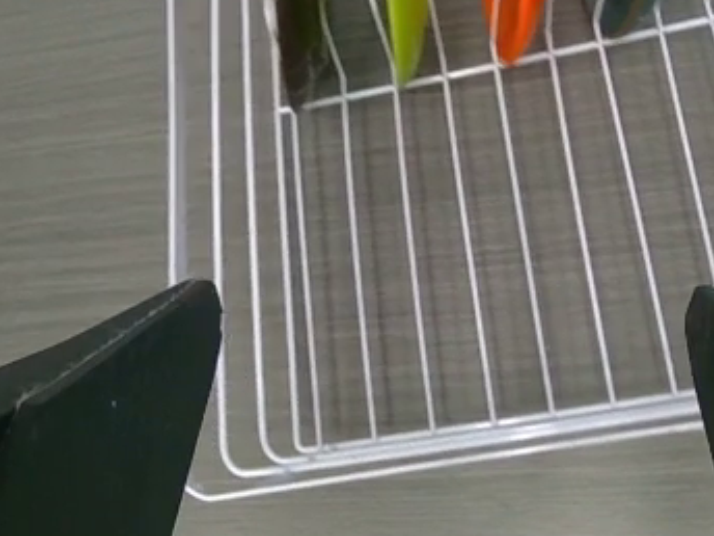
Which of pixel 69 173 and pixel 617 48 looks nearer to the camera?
pixel 617 48

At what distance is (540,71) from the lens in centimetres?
45.5

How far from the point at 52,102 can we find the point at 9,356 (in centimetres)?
16.7

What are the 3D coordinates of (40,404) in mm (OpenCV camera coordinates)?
(-34, 14, 94)

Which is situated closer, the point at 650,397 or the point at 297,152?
the point at 650,397

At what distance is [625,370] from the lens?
405 millimetres

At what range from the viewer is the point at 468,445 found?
1.378 feet

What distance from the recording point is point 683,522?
15.02 inches

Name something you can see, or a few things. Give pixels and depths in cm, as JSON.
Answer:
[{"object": "dish rack", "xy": [461, 306], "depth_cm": 44.1}]

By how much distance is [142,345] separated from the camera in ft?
0.392

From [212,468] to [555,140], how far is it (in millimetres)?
262

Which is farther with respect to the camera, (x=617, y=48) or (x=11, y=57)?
(x=11, y=57)

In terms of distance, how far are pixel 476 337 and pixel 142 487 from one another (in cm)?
32.6

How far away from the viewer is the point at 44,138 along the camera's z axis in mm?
558

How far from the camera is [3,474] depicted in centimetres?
8.7

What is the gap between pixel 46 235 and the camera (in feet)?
1.771

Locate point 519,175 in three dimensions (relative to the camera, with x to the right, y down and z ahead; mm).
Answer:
(91, -51, 445)

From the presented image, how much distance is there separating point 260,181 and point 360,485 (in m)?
0.186
